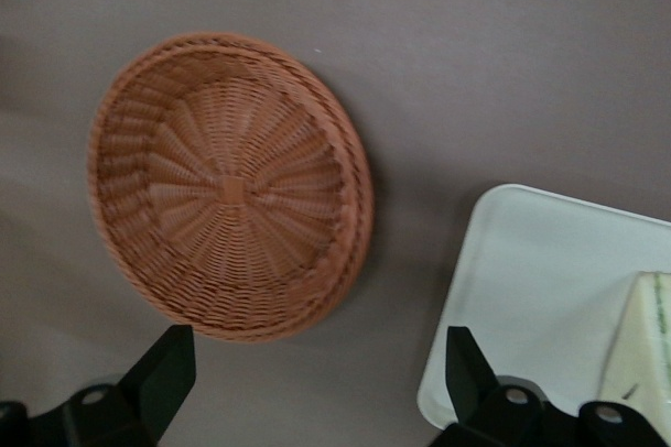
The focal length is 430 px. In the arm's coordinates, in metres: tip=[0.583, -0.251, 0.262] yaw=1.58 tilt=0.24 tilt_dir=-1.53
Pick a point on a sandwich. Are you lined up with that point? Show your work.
Sandwich: at (661, 359)
Going straight down, the gripper lands at: (405, 202)
Gap right in the picture ≈ 0.207 m
Gap up in the picture ≈ -0.108 m
Picture right, in the arm's axes = (cos(yaw), sin(yaw)) = (cos(1.58), sin(1.58)) = (-0.009, 1.000)
Picture up, in the arm's axes = (-sin(yaw), cos(yaw)) = (-1.000, -0.009)
Move = gap right × picture right + gap up × picture up = 0.207 × (-0.009, 1.000) + (-0.108) × (-1.000, -0.009) = (0.106, 0.208) m
Goal = tip + move = (0.583, -0.251) + (0.106, 0.208) = (0.689, -0.043) m
Length of the move = √(0.106² + 0.208²) = 0.233 m
Lined up (within 0.02 m)? 0.233 ≥ 0.02, so no
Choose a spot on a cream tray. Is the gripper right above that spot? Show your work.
Cream tray: at (540, 276)
Going straight down, the gripper lands at: (405, 202)
Gap right in the picture ≈ 0.125 m
Gap up in the picture ≈ -0.065 m
Picture right, in the arm's axes = (cos(yaw), sin(yaw)) = (cos(1.58), sin(1.58)) = (-0.009, 1.000)
Picture up, in the arm's axes = (-sin(yaw), cos(yaw)) = (-1.000, -0.009)
Move = gap right × picture right + gap up × picture up = 0.125 × (-0.009, 1.000) + (-0.065) × (-1.000, -0.009) = (0.064, 0.126) m
Goal = tip + move = (0.583, -0.251) + (0.064, 0.126) = (0.647, -0.125) m
Length of the move = √(0.064² + 0.126²) = 0.141 m
Lined up (within 0.02 m)? 0.141 ≥ 0.02, so no
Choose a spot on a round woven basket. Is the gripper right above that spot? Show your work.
Round woven basket: at (231, 183)
Going straight down, the gripper lands at: (405, 202)
Gap right in the picture ≈ -0.176 m
Gap up in the picture ≈ 0.017 m
Picture right, in the arm's axes = (cos(yaw), sin(yaw)) = (cos(1.58), sin(1.58)) = (-0.009, 1.000)
Picture up, in the arm's axes = (-sin(yaw), cos(yaw)) = (-1.000, -0.009)
Move = gap right × picture right + gap up × picture up = -0.176 × (-0.009, 1.000) + 0.017 × (-1.000, -0.009) = (-0.015, -0.176) m
Goal = tip + move = (0.583, -0.251) + (-0.015, -0.176) = (0.568, -0.427) m
Length of the move = √((-0.015)² + (-0.176)²) = 0.177 m
Lined up (within 0.02 m)? 0.177 ≥ 0.02, so no
